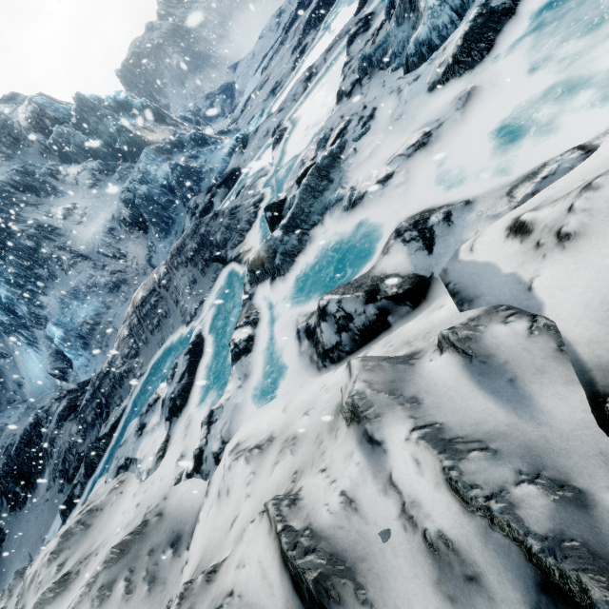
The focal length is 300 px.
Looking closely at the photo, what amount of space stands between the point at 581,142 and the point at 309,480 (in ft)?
15.0

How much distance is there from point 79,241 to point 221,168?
57.5ft

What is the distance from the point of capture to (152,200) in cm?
2334

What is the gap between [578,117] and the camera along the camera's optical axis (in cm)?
365

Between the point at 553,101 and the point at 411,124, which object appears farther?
the point at 411,124

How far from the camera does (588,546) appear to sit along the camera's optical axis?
4.47ft

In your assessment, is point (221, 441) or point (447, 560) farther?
point (221, 441)

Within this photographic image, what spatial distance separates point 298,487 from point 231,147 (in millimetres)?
22801

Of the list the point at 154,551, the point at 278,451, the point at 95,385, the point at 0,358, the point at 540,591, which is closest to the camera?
the point at 540,591

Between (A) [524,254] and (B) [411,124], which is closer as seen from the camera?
(A) [524,254]

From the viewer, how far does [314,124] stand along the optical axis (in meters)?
12.1

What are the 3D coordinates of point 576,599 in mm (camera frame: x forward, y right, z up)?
(1278, 1141, -1240)

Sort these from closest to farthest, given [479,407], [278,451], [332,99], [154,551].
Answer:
1. [479,407]
2. [278,451]
3. [154,551]
4. [332,99]

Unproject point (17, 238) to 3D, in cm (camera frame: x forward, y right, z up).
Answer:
(2808, -2645, 610)

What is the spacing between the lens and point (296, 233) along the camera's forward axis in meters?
7.07

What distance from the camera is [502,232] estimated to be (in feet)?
10.3

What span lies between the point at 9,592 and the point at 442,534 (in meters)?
13.3

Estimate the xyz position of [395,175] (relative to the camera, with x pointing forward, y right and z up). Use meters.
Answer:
(5.42, 1.62, 2.30)

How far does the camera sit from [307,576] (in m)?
2.01

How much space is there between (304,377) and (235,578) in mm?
2609

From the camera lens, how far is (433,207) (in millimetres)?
4332

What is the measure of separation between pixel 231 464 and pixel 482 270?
13.0ft

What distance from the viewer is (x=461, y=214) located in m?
3.83
